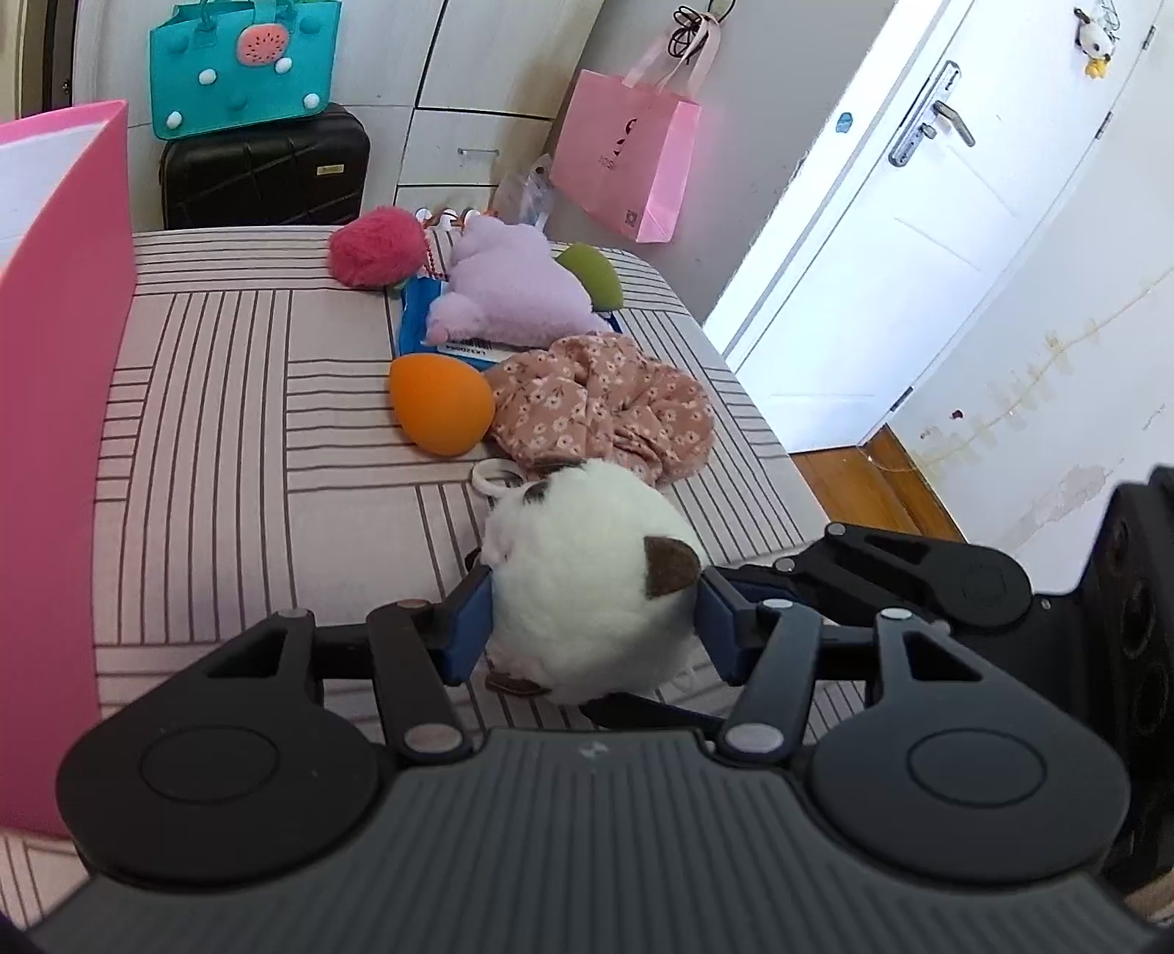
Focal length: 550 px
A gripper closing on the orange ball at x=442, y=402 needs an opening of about 4.4 centimeters.
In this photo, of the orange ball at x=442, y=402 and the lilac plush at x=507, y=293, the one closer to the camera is the orange ball.
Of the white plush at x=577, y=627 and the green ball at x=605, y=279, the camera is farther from the green ball.
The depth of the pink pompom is 26.5 centimeters.
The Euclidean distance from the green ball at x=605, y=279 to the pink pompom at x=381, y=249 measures 13.6 centimeters.
